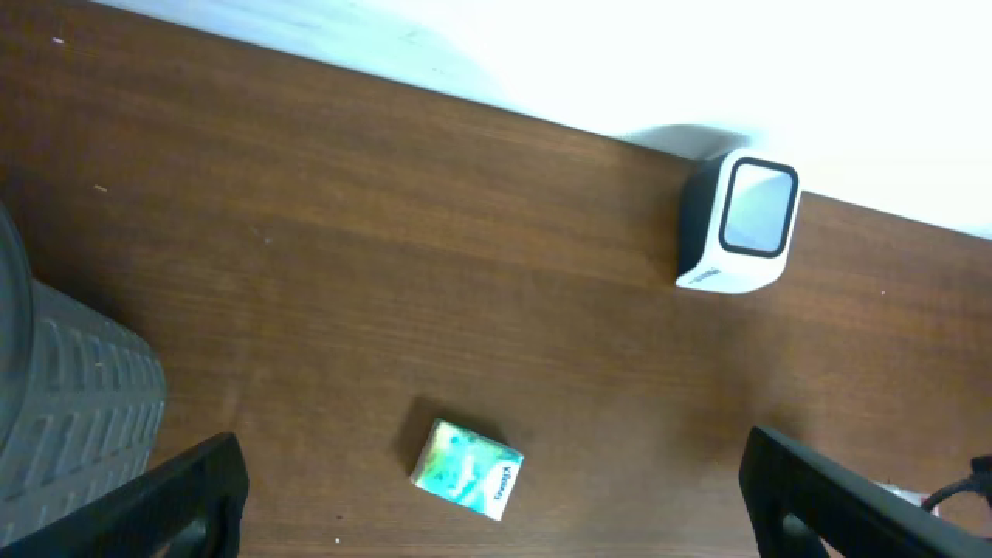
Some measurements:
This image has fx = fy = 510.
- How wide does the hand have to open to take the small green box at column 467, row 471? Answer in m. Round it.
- 0.05m
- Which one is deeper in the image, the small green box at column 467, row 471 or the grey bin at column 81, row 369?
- the small green box
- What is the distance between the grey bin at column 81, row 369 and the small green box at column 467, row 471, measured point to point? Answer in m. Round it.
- 0.26m
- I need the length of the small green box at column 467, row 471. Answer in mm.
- 75mm
